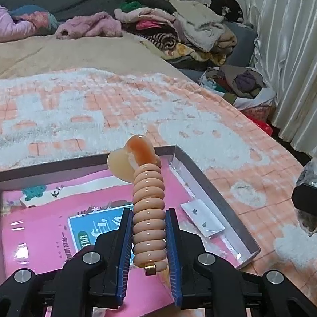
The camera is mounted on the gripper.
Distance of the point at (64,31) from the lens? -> About 108.1 cm from the camera.
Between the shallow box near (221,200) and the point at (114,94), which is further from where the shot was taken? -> The point at (114,94) is further away.
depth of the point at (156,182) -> The depth is 12.3 cm.
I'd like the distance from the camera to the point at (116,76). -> Approximately 66.3 cm.
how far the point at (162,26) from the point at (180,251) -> They're about 166.2 cm apart.
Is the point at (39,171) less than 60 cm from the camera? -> Yes.
